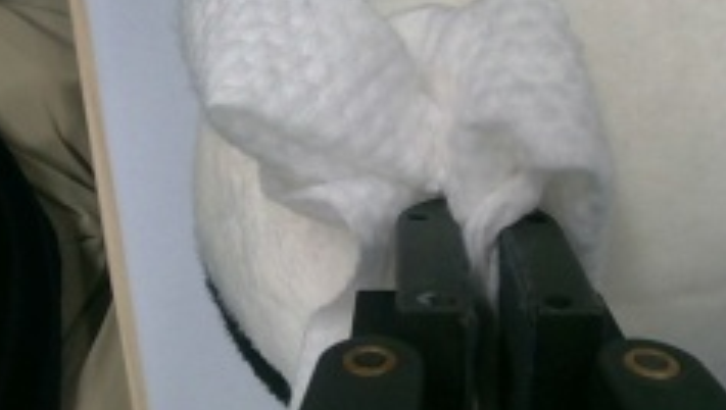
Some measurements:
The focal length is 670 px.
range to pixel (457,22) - 4.3 inches.
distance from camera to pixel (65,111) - 14.4 inches.
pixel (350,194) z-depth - 4.3 inches.
